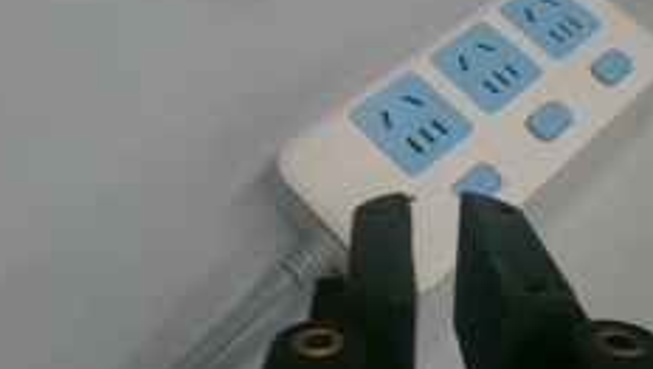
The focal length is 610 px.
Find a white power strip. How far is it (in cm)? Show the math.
Location: (488, 111)
Endpoints: (412, 59), (532, 192)
Apparent size = sqrt((532 - 412)^2 + (192 - 59)^2) = 179 px
Real size: about 6.9 cm
Depth = focal length * real size / apparent size = 610 * 6.9 / 179 = 23.5 cm
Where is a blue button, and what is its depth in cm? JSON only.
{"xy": [550, 119], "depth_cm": 22.9}
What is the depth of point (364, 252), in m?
0.092
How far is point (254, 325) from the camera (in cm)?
21.3
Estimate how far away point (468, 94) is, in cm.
23.2
